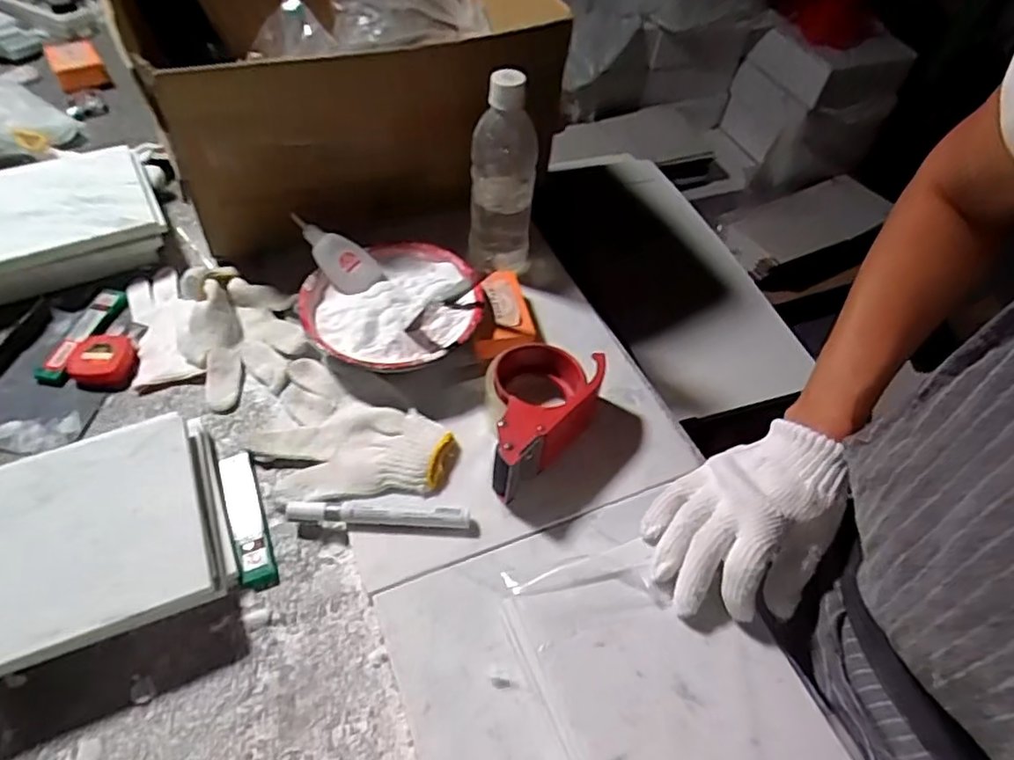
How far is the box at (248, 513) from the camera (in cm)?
50.1
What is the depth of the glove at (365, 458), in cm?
53.8
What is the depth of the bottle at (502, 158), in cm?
64.0
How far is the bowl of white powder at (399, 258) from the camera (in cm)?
60.5
